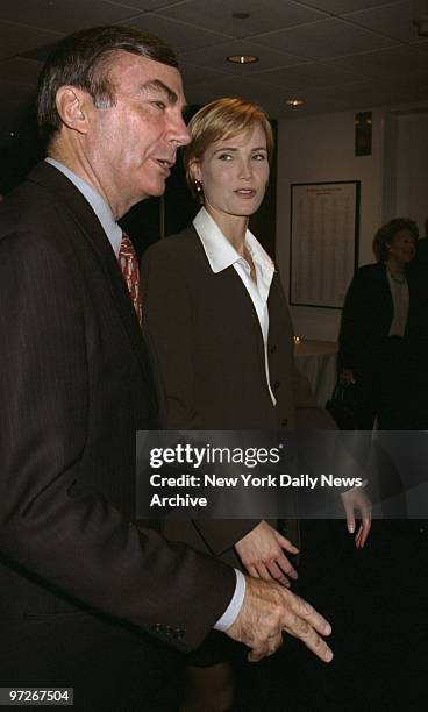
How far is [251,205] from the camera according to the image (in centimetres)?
141

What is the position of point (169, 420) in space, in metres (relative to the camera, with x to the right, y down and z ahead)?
(-0.08, 0.11, 1.19)

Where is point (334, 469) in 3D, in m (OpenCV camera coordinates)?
(0.25, 0.24, 1.47)

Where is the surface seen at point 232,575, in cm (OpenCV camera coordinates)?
(2, 26, 84)

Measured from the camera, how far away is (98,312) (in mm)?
823

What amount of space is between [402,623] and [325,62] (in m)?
3.13

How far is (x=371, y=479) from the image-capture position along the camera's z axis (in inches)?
148

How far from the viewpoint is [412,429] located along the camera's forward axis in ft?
10.2

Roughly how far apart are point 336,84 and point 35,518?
4546 millimetres

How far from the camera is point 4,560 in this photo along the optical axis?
2.84 feet

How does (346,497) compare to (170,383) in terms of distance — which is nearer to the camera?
(170,383)

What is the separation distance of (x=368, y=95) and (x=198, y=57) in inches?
61.2

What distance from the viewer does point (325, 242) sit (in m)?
5.85

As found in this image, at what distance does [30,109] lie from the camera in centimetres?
110

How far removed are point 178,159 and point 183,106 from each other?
17.2ft

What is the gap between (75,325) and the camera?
2.47 ft

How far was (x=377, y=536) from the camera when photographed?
331 centimetres

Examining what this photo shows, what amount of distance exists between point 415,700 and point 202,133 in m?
1.71

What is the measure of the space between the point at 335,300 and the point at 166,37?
272 centimetres

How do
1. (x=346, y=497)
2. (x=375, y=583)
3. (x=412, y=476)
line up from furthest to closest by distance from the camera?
(x=412, y=476) → (x=375, y=583) → (x=346, y=497)

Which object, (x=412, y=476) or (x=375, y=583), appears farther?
(x=412, y=476)

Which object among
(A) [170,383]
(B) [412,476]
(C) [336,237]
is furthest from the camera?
(C) [336,237]

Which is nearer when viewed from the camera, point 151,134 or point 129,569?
point 129,569
